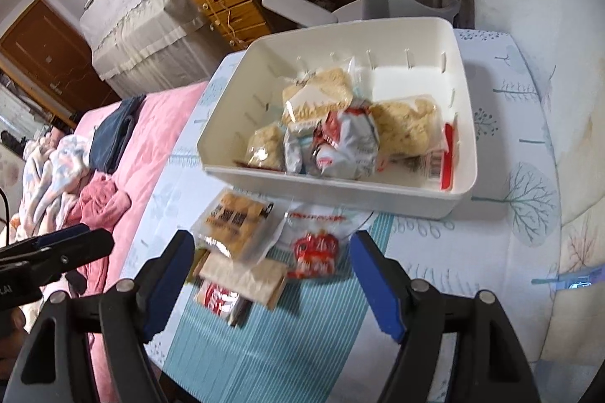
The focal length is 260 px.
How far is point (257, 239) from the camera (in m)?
0.277
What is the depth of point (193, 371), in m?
0.259
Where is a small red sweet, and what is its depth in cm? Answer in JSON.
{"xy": [314, 249], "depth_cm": 24.7}
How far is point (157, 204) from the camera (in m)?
0.459
